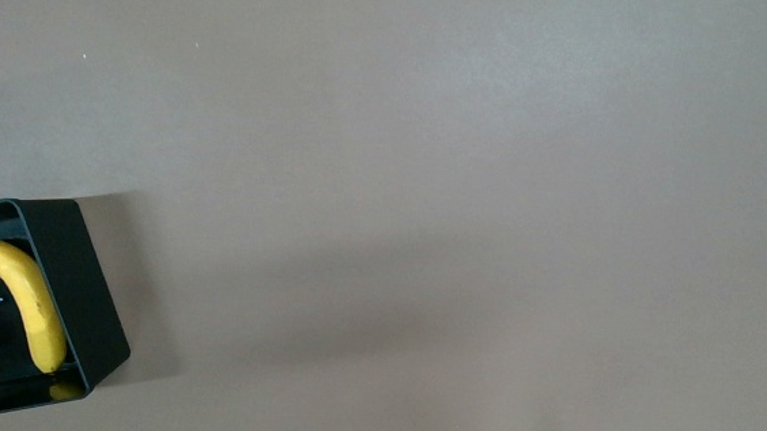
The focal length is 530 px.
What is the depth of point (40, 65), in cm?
62.2
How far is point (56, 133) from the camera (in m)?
0.64
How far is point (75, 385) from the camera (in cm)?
66.6
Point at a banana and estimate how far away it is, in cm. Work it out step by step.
Location: (15, 267)
Opposite edges: (4, 242), (59, 366)
Apparent size = √((59 - 4)² + (366 - 242)²) = 136 px
Real size ≈ 16.8 cm
Distance from the camera = focal length × real size / apparent size = 530 × 16.8 / 136 = 65.5 cm
